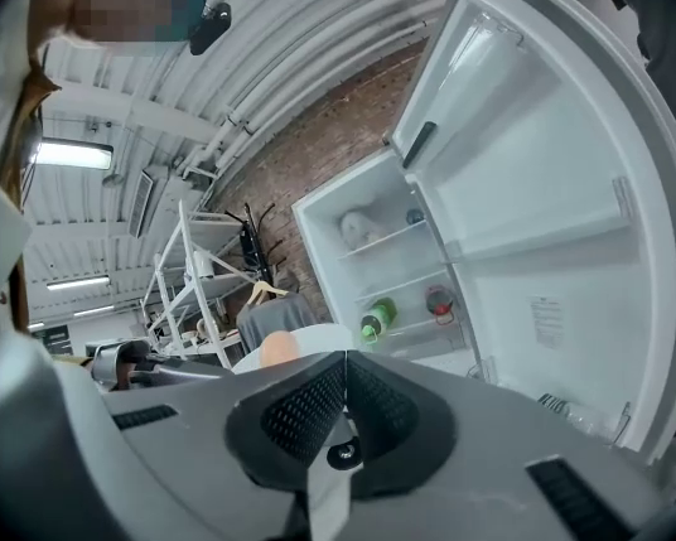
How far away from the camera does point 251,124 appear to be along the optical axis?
118.8cm

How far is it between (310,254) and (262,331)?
1.772 ft

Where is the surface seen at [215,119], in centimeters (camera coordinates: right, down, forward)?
(-107.3, -128.4, 121.3)

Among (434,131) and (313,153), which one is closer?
(434,131)

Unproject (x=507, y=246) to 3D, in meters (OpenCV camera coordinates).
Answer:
(0.291, -0.039, 0.259)

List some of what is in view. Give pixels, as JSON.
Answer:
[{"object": "plate", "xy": [314, 339]}]

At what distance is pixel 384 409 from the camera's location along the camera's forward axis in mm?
75

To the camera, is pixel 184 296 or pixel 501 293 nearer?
pixel 501 293

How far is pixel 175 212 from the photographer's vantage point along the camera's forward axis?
1.794m

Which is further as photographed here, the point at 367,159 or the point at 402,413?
the point at 367,159

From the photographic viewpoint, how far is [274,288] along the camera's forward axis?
3.190ft

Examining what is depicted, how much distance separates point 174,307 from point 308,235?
1578 mm

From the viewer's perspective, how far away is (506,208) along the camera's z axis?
0.784 feet

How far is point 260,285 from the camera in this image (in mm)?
980

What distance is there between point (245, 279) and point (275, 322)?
802 mm

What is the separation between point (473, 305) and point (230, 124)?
5.998 ft

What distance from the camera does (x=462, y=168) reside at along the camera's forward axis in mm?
290

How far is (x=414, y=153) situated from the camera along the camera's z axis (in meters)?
0.328
